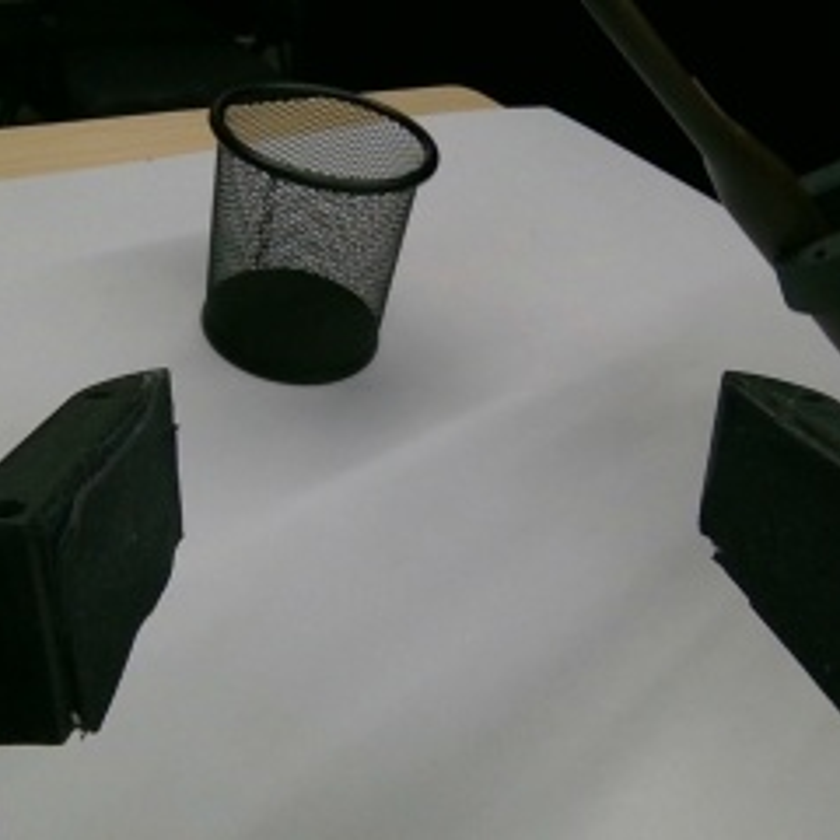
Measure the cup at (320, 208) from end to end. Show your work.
Physical size: about 12.7 cm
Opposite edges: (314, 384), (325, 90)
Size in pixels = sqrt((325 - 314)^2 + (384 - 90)^2) = 294 px
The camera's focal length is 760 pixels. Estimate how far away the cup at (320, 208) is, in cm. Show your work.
Distance = focal length * physical size / size in pixels = 760 * 12.7 / 294 = 32.8 cm
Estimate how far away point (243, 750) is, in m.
0.216
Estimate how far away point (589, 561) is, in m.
0.298
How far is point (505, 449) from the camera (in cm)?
33.4
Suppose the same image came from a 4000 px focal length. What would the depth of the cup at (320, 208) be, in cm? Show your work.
Distance = focal length * physical size / size in pixels = 4000 * 12.7 / 294 = 172.8 cm
